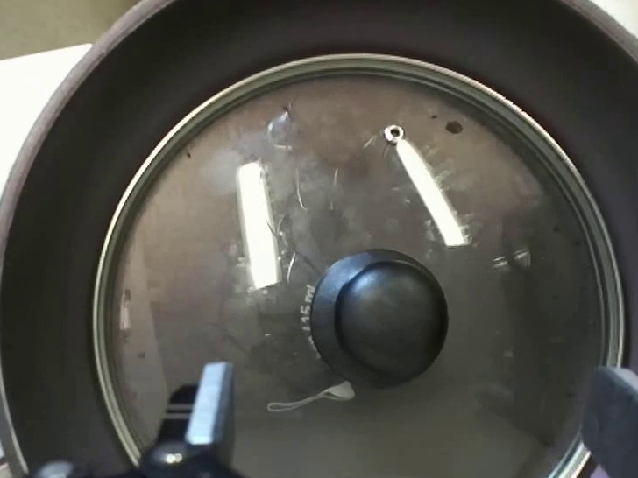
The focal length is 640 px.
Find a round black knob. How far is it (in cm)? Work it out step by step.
Location: (380, 313)
Endpoints: (379, 249), (379, 386)
Span in pixels = 386 - 249 = 137 px
True span ≈ 5.7 cm
Depth = focal length * true span / span in pixels = 640 * 5.7 / 137 = 26.6 cm
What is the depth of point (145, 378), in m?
0.301
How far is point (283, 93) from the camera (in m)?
0.307
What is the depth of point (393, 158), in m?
0.309
